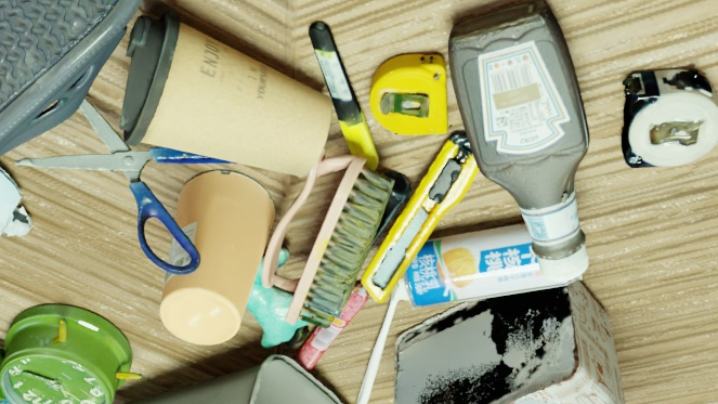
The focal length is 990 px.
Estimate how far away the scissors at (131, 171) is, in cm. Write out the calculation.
Opposite edges: (30, 158), (189, 274)
Physical size across the line of sight ≈ 14.0 cm
Apparent size = √((189 - 30)² + (274 - 158)²) = 197 px
Distance from the camera = focal length × physical size / apparent size = 990 × 14.0 / 197 = 70.4 cm
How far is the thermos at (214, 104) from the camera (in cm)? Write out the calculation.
Opposite edges: (128, 75), (334, 112)
Physical size across the line of sight ≈ 14.3 cm
Apparent size = √((334 - 128)² + (112 - 75)²) = 209 px
Distance from the camera = focal length × physical size / apparent size = 990 × 14.3 / 209 = 67.7 cm
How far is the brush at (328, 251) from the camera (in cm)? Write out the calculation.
Opposite edges: (365, 158), (283, 321)
Physical size across the line of sight ≈ 13.6 cm
Apparent size = √((365 - 283)² + (321 - 158)²) = 182 px
Distance from the camera = focal length × physical size / apparent size = 990 × 13.6 / 182 = 74.0 cm
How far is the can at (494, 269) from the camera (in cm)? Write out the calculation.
Opposite edges: (415, 306), (567, 281)
Physical size across the line of sight ≈ 12.1 cm
Apparent size = √((567 - 415)² + (306 - 281)²) = 154 px
Distance from the camera = focal length × physical size / apparent size = 990 × 12.1 / 154 = 77.8 cm
